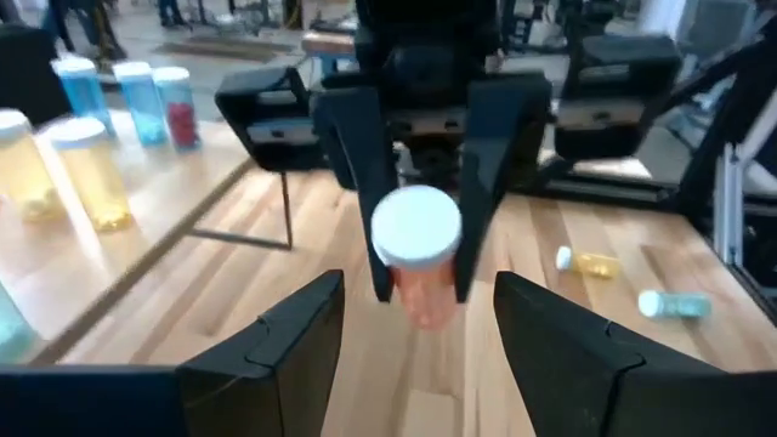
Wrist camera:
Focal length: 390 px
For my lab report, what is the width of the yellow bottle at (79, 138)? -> ~2.5 cm
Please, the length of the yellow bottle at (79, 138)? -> ~6.7 cm
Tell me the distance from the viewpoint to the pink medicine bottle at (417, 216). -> ~11.9 cm
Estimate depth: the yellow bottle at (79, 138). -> ~20.7 cm
